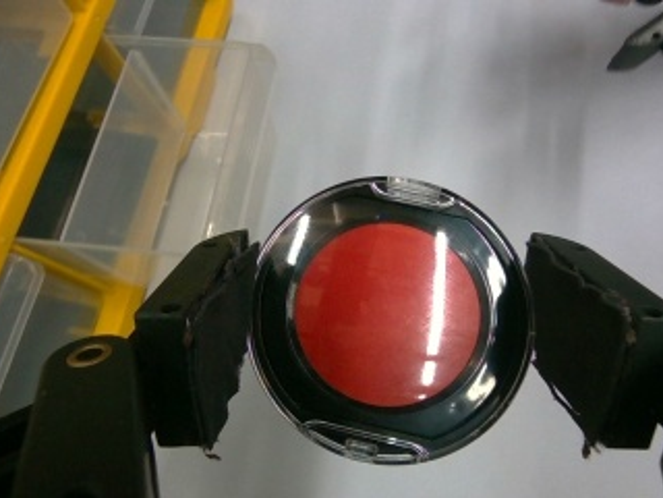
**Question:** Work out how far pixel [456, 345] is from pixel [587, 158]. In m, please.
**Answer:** 0.274 metres.

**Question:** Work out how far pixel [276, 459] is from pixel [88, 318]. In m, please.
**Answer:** 0.136 metres.

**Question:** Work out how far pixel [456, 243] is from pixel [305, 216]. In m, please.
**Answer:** 0.032 metres.

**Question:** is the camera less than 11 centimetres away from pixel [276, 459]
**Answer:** No.

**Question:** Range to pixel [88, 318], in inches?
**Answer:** 10.4 inches.

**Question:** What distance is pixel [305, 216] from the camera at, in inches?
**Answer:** 3.8 inches.

